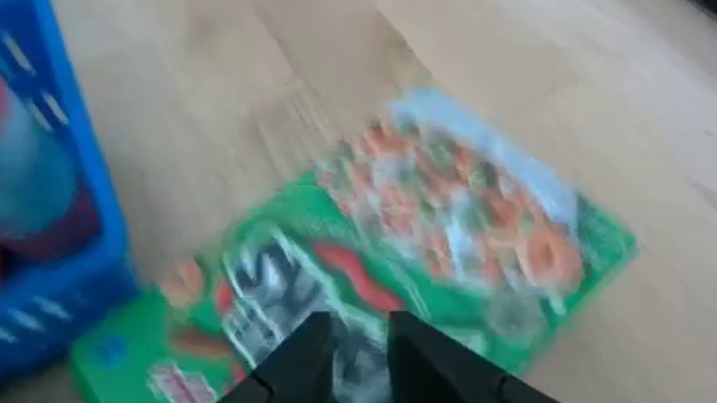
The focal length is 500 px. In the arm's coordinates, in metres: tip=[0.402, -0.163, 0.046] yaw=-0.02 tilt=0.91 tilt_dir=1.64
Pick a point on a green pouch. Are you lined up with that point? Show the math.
Green pouch: at (462, 243)
Going straight down, the gripper lands at: (358, 340)
Error right in the image ≈ 0.027 m
Error up in the image ≈ 0.025 m
Image right, in the arm's axes = (cos(yaw), sin(yaw)) = (cos(-0.02), sin(-0.02)) = (1.000, -0.020)
Image up, in the arm's axes = (-sin(yaw), cos(yaw)) = (0.020, 1.000)
Move = error right * image right + error up * image up = 0.027 * (1.000, -0.020) + 0.025 * (0.020, 1.000) = (0.028, 0.024) m
Goal = tip + move = (0.402, -0.163) + (0.028, 0.024) = (0.430, -0.139) m
Length of the move = sqrt(0.028^2 + 0.024^2) = 0.037 m
Lined up (within 0.02 m)? 0.037 >= 0.02, so no
